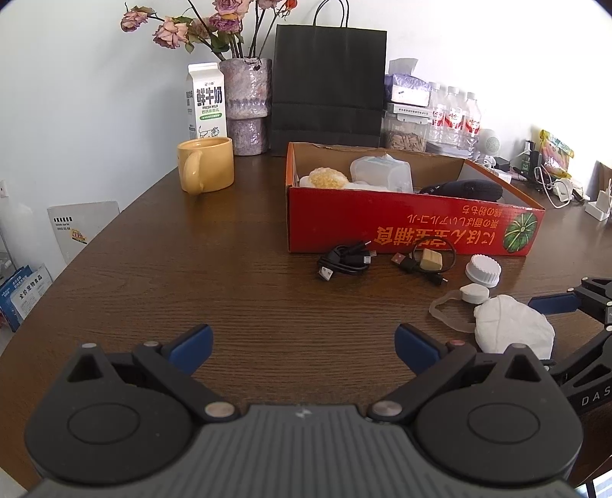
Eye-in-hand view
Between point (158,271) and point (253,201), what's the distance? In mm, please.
Estimated: 190 mm.
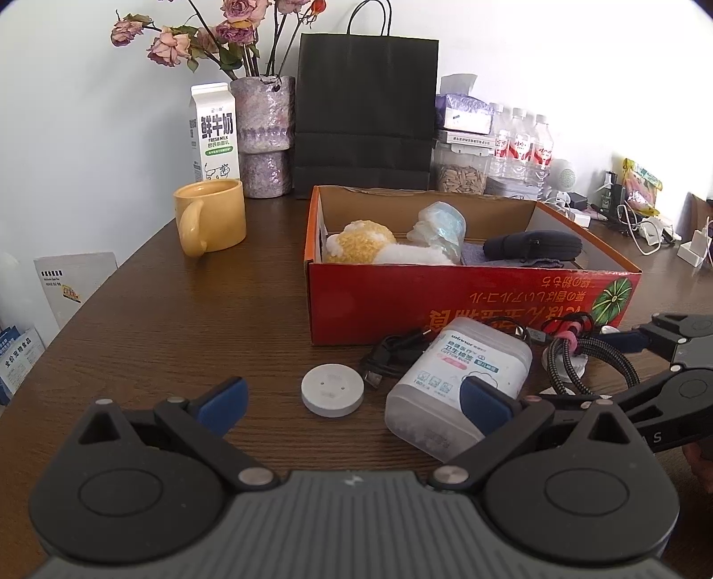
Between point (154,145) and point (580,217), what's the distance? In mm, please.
Estimated: 981 mm.
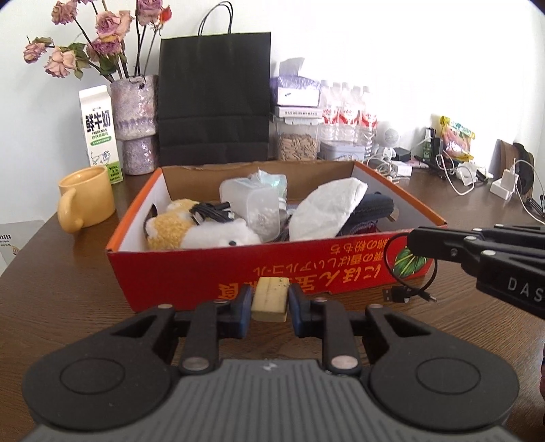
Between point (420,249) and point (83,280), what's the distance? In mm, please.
Estimated: 335 mm.
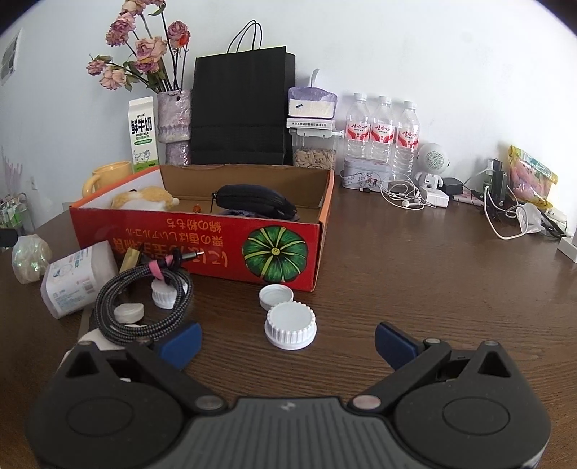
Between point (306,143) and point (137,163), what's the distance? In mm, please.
Estimated: 454 mm.
